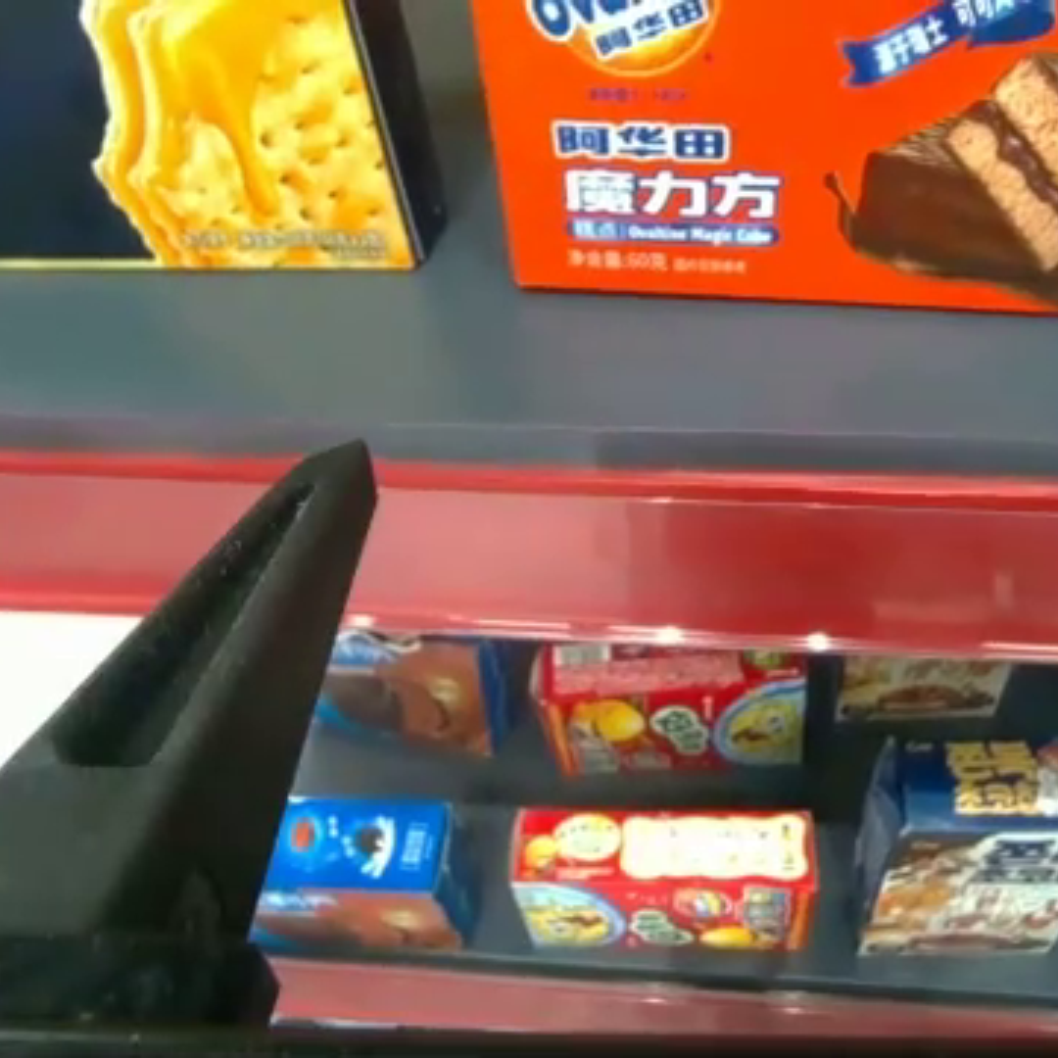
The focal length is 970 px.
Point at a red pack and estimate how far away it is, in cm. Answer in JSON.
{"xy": [630, 880], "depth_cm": 46.9}
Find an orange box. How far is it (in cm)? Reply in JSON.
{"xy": [1003, 157], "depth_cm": 21.5}
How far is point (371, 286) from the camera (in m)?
0.245
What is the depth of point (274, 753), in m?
0.097
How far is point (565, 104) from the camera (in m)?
0.212
